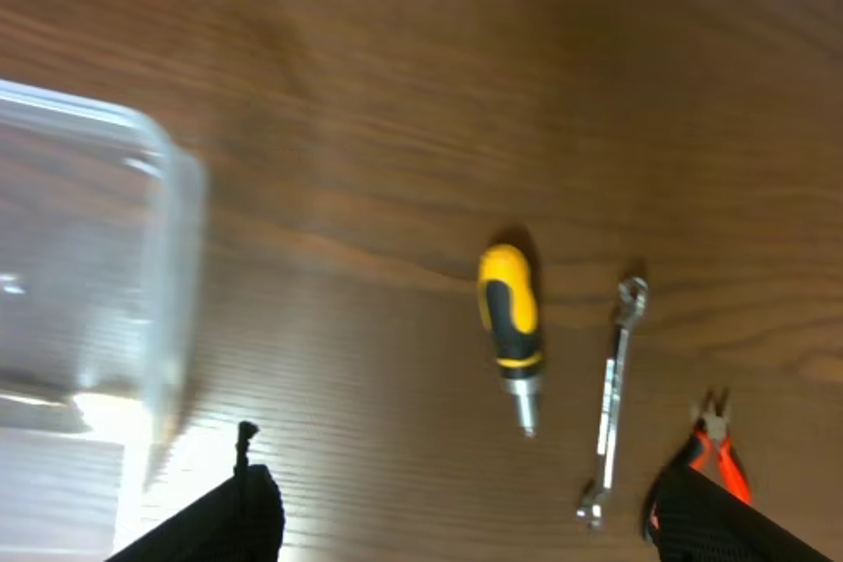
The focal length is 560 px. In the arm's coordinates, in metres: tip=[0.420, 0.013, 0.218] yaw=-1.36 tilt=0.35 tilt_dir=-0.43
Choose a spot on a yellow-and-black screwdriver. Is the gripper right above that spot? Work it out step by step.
Yellow-and-black screwdriver: at (506, 293)
Where the gripper would land: (381, 307)
Gap right in the picture ≈ 0.065 m
Gap up in the picture ≈ 0.011 m
Picture right, in the arm's axes = (cos(yaw), sin(yaw)) = (cos(-1.36), sin(-1.36)) = (0.209, -0.978)
Picture up, in the arm's axes = (-sin(yaw), cos(yaw)) = (0.978, 0.209)
Move = gap right × picture right + gap up × picture up = 0.065 × (0.209, -0.978) + 0.011 × (0.978, 0.209) = (0.024, -0.061) m
Goal = tip + move = (0.420, 0.013) + (0.024, -0.061) = (0.444, -0.048) m
Distance to move = √(0.024² + (-0.061)²) = 0.066 m
Lined up (within 0.02 m)? 0.066 ≥ 0.02, so no
